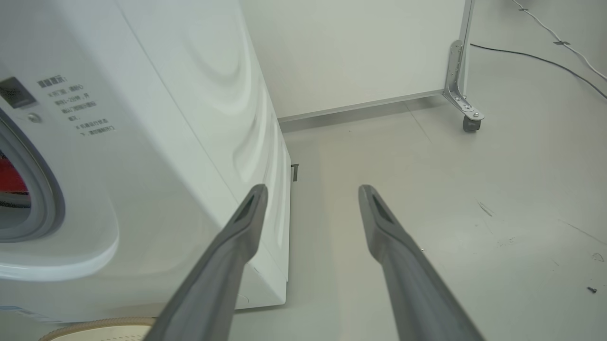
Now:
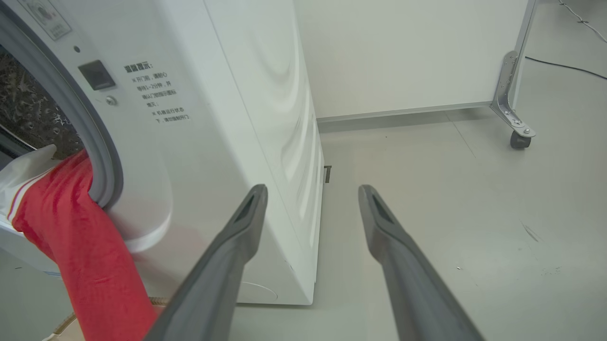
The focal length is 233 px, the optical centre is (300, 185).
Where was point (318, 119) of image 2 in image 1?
[280, 119]
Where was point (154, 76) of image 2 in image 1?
[70, 89]
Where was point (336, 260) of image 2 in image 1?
[308, 256]
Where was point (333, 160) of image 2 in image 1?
[299, 158]
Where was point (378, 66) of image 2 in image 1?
[333, 62]
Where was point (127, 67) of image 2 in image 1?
[40, 82]
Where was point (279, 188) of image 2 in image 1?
[233, 191]
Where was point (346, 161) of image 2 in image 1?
[312, 158]
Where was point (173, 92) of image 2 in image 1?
[93, 103]
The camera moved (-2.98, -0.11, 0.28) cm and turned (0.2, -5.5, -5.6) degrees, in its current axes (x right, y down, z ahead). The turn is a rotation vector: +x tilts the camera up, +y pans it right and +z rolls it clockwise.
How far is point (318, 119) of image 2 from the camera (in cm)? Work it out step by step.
Same point in image 1: (280, 119)
Lens distortion: small
Corrected for the turn = (280, 119) rotated by (-0.2, 5.5, 5.6) degrees = (309, 119)
Parallax in x = 309 - 318 = -9 px, too small to triangulate
Estimated depth ≈ 85.2 cm
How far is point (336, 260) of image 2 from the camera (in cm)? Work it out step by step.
Same point in image 1: (308, 256)
Lens distortion: small
Corrected for the turn = (308, 256) rotated by (-0.2, 5.5, 5.6) degrees = (323, 259)
Parallax in x = 323 - 336 = -13 px
Pixels from centre = 323 - 300 = 23 px
Depth = (focal length · move right - pixels from centre · move ahead) / parallax = (233 · (-2.98) - 23 · 0.28) / (-13) = (-694.34 - 6.44) / (-13) = -700.78 / (-13) = 53.9 cm
